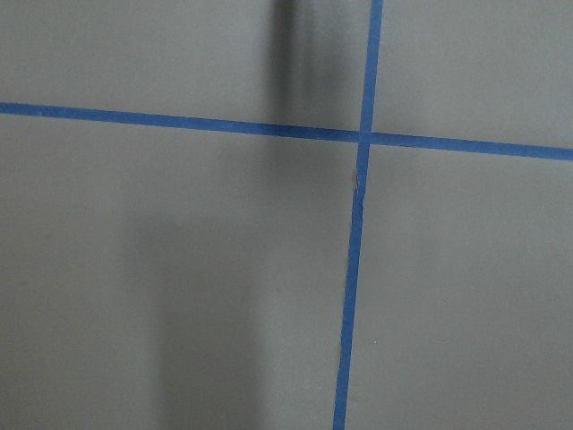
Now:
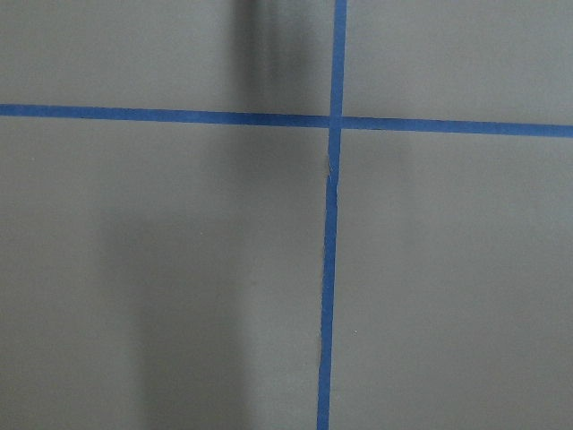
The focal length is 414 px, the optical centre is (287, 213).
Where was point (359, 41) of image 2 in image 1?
[392, 60]
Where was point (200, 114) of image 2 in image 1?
[234, 124]
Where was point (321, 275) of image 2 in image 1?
[344, 285]
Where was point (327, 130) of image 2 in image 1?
[356, 145]
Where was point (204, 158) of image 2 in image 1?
[236, 166]
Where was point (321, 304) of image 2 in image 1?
[343, 313]
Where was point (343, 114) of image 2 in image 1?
[372, 130]
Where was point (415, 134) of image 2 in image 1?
[443, 153]
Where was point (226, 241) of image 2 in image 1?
[254, 247]
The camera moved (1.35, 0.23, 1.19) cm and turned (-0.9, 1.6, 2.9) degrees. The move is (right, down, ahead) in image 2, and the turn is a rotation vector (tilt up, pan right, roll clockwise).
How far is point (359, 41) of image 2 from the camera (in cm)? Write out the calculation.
Same point in image 1: (392, 60)
Lens distortion: small
With the camera's turn undone = (392, 60) rotated by (0.9, -1.6, -2.9) degrees = (372, 49)
Disparity in x = 372 - 359 = 13 px
Pixels from centre = 372 - 287 = 85 px
Depth = (focal length * move right - pixels from centre * move ahead) / disparity = (414 * 1.35 - 85 * 1.19) / 13 = (558.9 - 101.15) / 13 = 457.75 / 13 = 35.2 cm
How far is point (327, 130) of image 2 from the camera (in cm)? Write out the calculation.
Same point in image 1: (356, 145)
Lens distortion: small
With the camera's turn undone = (356, 145) rotated by (0.9, -1.6, -2.9) degrees = (341, 135)
Disparity in x = 341 - 327 = 14 px
Pixels from centre = 341 - 287 = 54 px
Depth = (focal length * move right - pixels from centre * move ahead) / disparity = (414 * 1.35 - 54 * 1.19) / 14 = (558.9 - 64.26) / 14 = 494.64 / 14 = 35.3 cm
